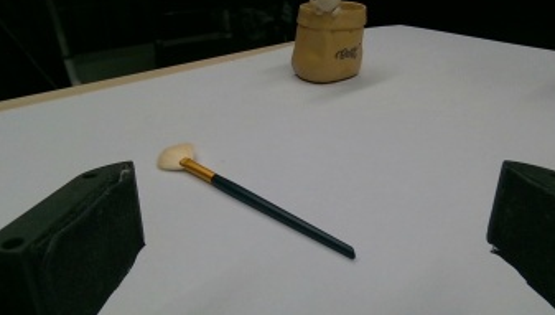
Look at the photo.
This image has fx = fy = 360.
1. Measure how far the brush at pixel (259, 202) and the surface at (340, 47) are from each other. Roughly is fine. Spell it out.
twenty-four centimetres
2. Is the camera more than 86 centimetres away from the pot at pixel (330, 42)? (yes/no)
no
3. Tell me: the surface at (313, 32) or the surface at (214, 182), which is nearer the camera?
the surface at (214, 182)
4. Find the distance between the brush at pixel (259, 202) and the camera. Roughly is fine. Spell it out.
twenty-two centimetres
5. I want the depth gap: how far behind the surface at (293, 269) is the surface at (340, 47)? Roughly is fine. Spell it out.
twenty-two centimetres
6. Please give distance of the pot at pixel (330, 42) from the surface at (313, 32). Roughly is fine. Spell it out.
two centimetres
